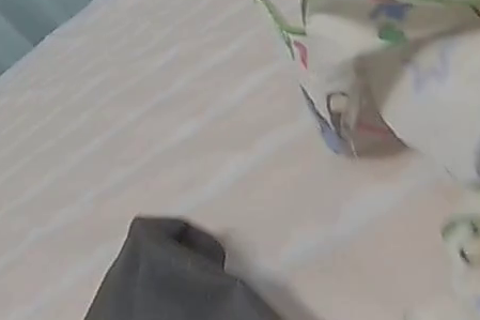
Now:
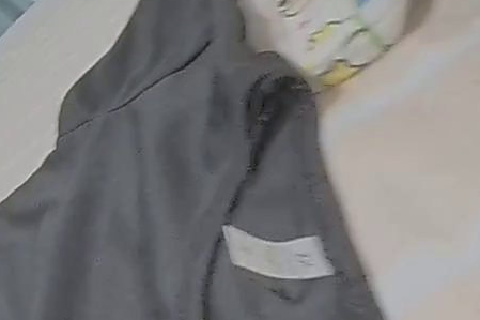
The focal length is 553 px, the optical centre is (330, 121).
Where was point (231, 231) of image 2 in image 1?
out of view
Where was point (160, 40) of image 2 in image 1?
out of view
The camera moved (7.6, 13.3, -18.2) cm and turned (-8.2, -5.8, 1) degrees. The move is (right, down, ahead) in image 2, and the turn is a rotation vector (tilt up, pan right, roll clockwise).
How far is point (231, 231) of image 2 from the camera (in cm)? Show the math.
Match in image 1: out of view, so can't triangulate
Depth by eye ~ 20.5 cm
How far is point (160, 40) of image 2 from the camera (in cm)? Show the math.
Match in image 1: out of view, so can't triangulate
Depth by eye ~ 37.1 cm
